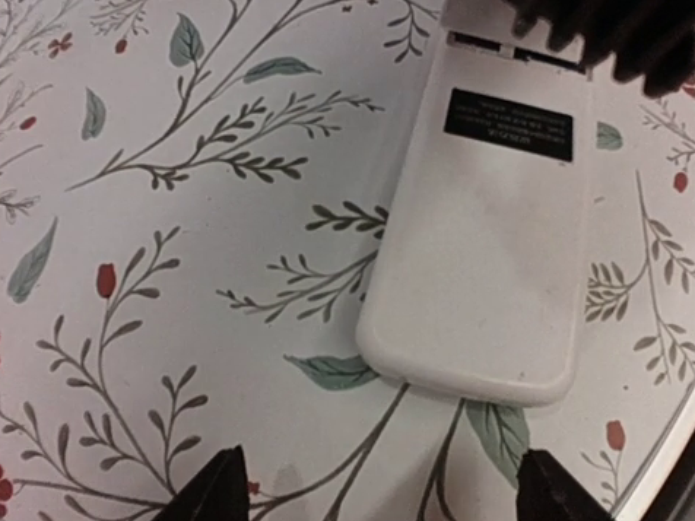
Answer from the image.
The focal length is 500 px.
Query: Does the spot at pixel (475, 261) sit beyond the 50 mm mark from the camera?
Result: yep
Query: Between the spot at pixel (373, 146) and the spot at pixel (510, 467), which is further from where the shot was taken? Tell me briefly.
Result: the spot at pixel (373, 146)
Query: Distance between the spot at pixel (510, 467) and the spot at pixel (625, 272) please
Tell me briefly.
Result: ~67 mm
Query: Need depth of the spot at pixel (224, 85) from the camera. Answer in a sentence.
Result: The depth is 165 mm.
Query: What's the spatial distance between the spot at pixel (475, 261) and the spot at pixel (373, 146)? Tell me briefly.
Result: Around 55 mm, point to point.
